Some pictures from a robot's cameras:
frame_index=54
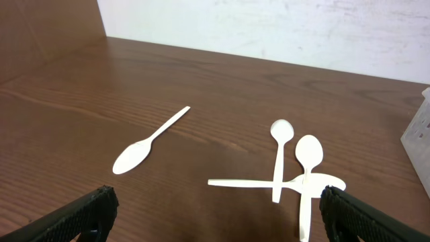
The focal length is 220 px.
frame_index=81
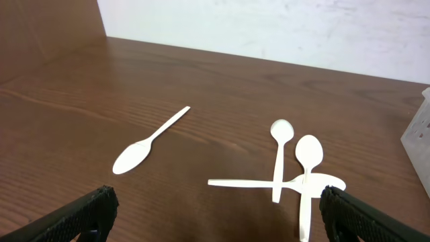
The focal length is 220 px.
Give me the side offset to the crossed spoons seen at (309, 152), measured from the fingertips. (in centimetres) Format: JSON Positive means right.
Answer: {"right_cm": 13.5}
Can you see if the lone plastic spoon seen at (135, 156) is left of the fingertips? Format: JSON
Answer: {"answer": true}
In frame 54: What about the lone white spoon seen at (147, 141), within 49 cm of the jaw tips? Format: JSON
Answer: {"answer": true}
